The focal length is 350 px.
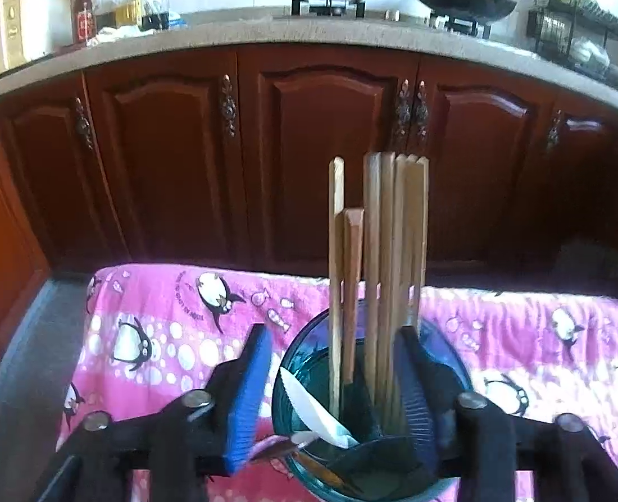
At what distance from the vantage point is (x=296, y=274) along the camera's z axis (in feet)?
3.482

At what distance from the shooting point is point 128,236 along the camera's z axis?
3.136 ft

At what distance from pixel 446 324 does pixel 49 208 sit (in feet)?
3.720

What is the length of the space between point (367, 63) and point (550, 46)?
949 millimetres

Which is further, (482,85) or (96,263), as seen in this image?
(96,263)

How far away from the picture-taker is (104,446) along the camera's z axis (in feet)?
0.208

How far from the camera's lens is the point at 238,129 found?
765 millimetres

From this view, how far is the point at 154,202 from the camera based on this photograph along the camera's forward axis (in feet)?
2.912

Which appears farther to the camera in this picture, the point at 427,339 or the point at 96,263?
the point at 96,263

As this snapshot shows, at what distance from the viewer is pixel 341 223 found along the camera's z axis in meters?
0.183

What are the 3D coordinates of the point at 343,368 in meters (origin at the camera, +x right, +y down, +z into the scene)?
(0.021, 0.074, 0.208)

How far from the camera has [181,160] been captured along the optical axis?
810 mm

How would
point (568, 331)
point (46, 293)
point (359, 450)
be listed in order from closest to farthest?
1. point (359, 450)
2. point (568, 331)
3. point (46, 293)

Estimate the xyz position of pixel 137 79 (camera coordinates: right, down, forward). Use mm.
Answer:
(-406, -398, 666)

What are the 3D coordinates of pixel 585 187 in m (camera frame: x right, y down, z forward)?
(0.874, -0.206, 0.832)

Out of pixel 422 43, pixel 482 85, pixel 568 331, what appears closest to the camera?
pixel 568 331

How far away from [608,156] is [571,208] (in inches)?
8.88

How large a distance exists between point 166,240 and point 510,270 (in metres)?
1.124

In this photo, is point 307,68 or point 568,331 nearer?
point 568,331

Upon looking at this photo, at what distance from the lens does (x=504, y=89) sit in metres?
0.682

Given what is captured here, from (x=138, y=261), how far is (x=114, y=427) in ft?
3.519

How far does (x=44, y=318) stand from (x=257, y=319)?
1.117 m

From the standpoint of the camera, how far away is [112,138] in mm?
755
